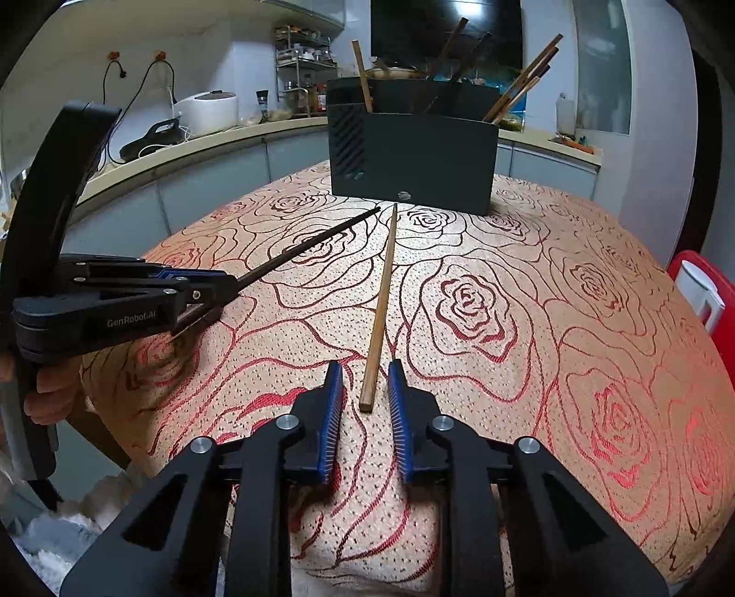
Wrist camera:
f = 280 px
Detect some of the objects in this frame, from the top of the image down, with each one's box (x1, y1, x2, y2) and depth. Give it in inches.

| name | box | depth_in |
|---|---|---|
| white rice cooker | [175, 90, 239, 137] | 32.3 |
| clear plastic bottle | [556, 93, 576, 137] | 37.1 |
| wooden chopstick | [359, 204, 397, 413] | 4.6 |

